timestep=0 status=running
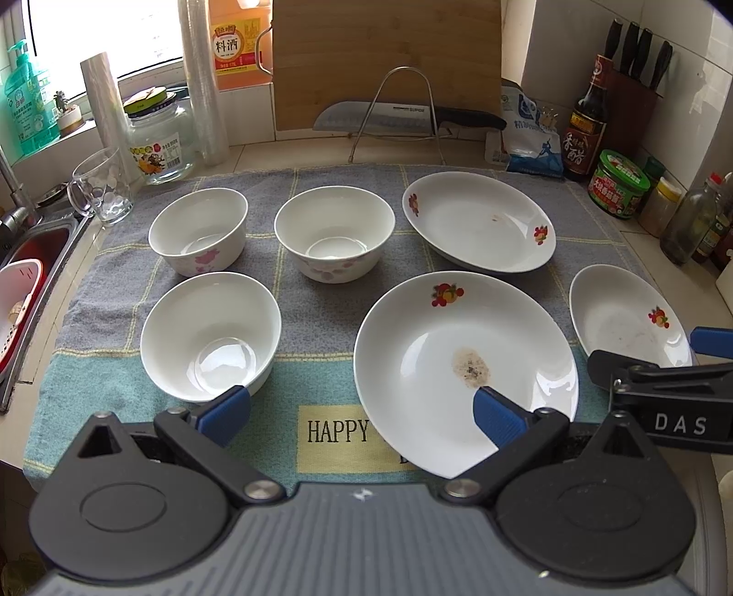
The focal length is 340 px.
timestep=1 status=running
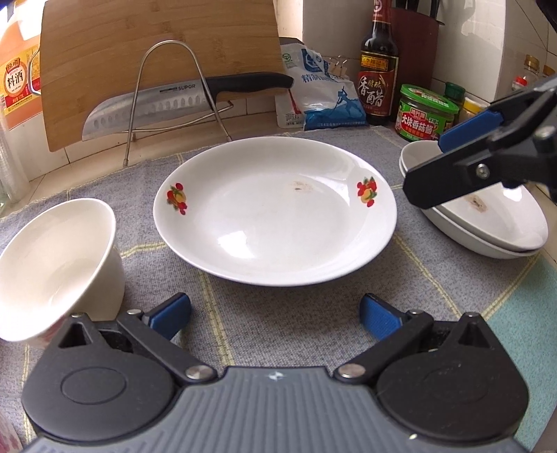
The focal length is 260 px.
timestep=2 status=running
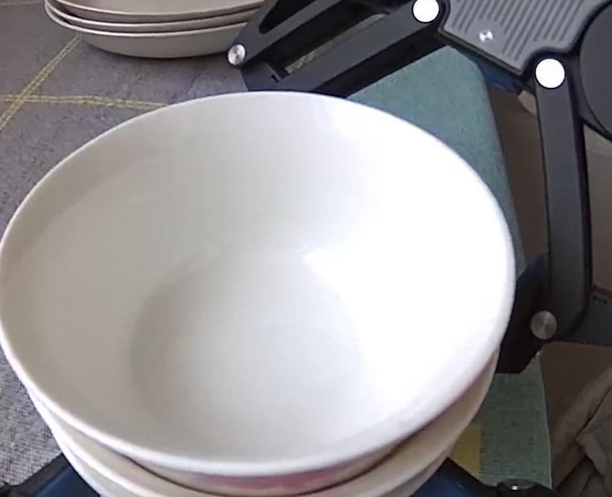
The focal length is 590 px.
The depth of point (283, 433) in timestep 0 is 0.235 metres.
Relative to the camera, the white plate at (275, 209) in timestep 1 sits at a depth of 0.213 metres.
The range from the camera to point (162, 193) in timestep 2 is 0.151 metres.
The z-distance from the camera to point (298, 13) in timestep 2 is 0.173 metres.
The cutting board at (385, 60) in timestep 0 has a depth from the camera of 0.395 metres.
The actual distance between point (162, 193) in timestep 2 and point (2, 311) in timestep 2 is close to 0.060 metres.
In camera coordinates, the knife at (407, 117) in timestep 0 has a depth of 0.440 metres.
